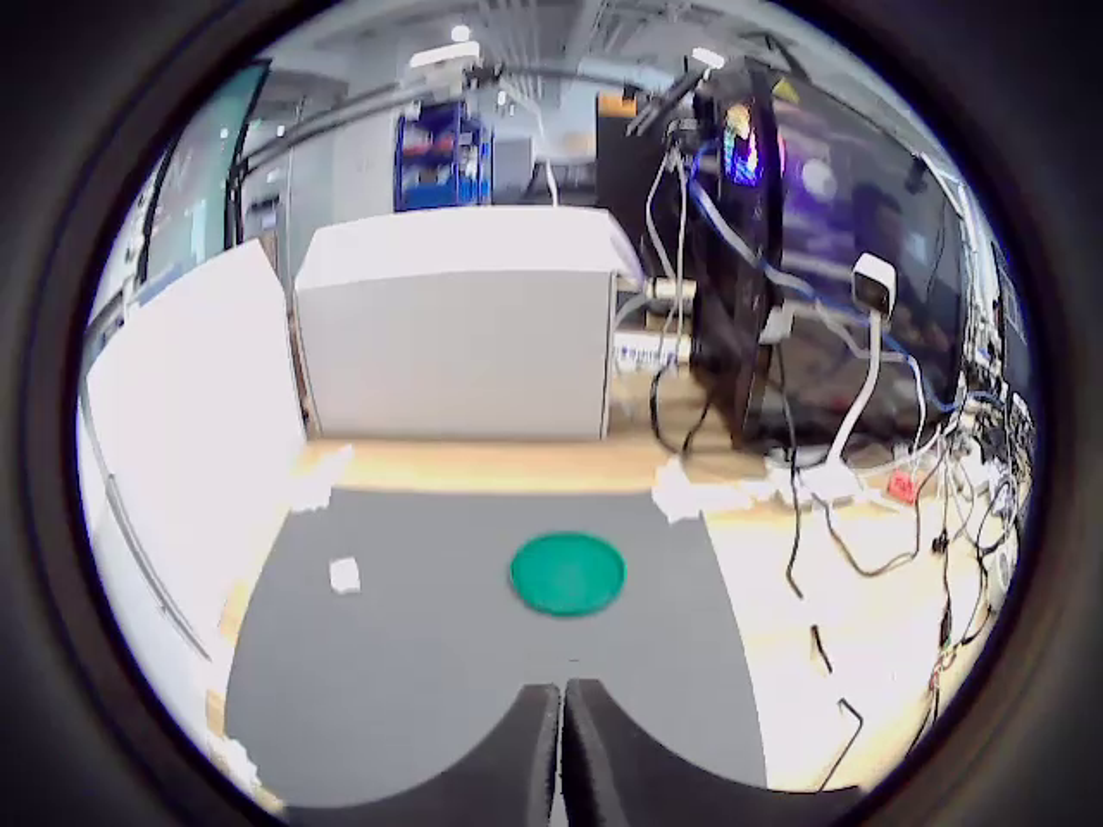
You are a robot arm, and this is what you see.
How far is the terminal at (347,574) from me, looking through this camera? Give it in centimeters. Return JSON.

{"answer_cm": 34.2}

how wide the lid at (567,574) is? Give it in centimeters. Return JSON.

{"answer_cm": 8.8}

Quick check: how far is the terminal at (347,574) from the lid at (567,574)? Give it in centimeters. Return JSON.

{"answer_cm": 17.8}

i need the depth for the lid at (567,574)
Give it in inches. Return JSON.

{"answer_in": 13.9}

